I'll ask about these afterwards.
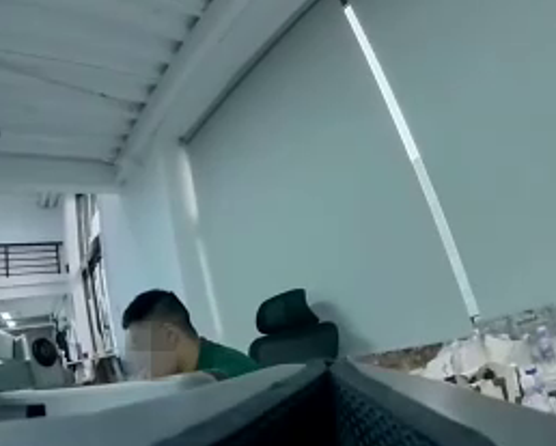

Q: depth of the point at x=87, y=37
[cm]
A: I'd say 180 centimetres.
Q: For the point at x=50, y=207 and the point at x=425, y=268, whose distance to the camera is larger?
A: The point at x=50, y=207 sits farther back.
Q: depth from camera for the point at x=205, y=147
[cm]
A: I'd estimate 236 centimetres.
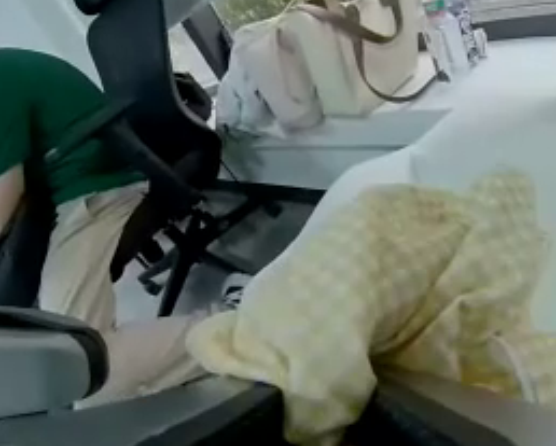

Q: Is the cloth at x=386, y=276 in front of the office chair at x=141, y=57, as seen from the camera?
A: Yes
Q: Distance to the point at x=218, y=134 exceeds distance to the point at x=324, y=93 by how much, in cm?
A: 35 centimetres more distance.
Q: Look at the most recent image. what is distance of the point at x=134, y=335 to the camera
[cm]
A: Approximately 70 centimetres.
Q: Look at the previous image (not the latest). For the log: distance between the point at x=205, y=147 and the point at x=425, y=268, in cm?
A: 179 centimetres or so.
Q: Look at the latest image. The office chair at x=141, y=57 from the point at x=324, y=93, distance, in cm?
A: Looks like 61 centimetres.
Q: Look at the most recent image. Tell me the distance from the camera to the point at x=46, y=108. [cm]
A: Its depth is about 66 centimetres.
